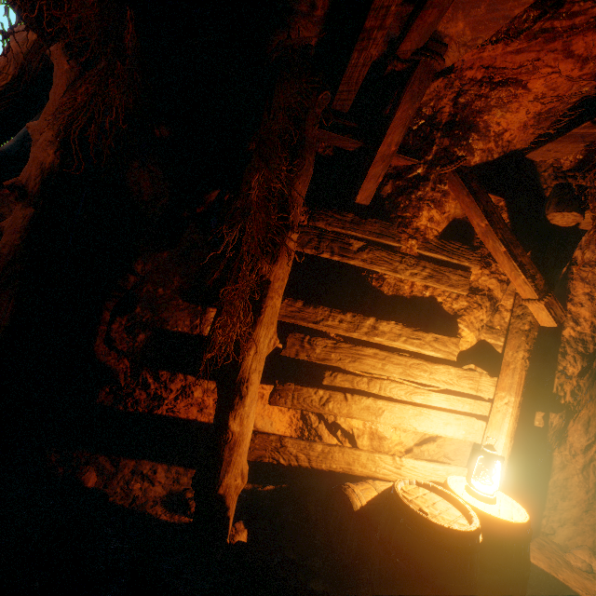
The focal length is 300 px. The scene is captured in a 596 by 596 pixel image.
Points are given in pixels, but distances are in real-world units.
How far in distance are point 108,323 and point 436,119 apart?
3.61 m

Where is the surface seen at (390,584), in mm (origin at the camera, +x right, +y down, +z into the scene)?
(634, 1959, 2039)

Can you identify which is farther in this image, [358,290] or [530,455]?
[530,455]

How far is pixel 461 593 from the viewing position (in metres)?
1.90

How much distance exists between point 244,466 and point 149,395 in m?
1.25

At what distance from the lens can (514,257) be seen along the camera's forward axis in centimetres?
276

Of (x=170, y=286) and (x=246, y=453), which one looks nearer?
(x=246, y=453)

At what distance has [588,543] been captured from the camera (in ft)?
12.8

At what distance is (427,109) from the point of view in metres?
2.57

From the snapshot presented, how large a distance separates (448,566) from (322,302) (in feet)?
7.45

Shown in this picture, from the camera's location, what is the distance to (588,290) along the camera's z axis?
346cm

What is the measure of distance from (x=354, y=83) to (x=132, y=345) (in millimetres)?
3114

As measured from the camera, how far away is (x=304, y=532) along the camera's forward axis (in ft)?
9.16

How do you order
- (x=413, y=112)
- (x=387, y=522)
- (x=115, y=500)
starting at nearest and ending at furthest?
1. (x=387, y=522)
2. (x=413, y=112)
3. (x=115, y=500)

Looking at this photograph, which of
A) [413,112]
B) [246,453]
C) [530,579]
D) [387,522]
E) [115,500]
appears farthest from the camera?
[530,579]

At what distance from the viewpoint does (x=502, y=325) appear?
11.1ft

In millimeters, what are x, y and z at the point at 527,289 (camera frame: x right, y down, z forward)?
(2163, -83, 2809)

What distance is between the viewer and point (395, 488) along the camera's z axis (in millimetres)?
2312

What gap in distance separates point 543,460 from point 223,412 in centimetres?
430

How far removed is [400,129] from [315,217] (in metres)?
1.02

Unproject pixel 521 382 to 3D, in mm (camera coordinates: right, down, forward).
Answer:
(2199, 831, 2938)

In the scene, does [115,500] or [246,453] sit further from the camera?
[115,500]

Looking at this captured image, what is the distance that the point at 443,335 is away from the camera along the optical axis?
3105 millimetres
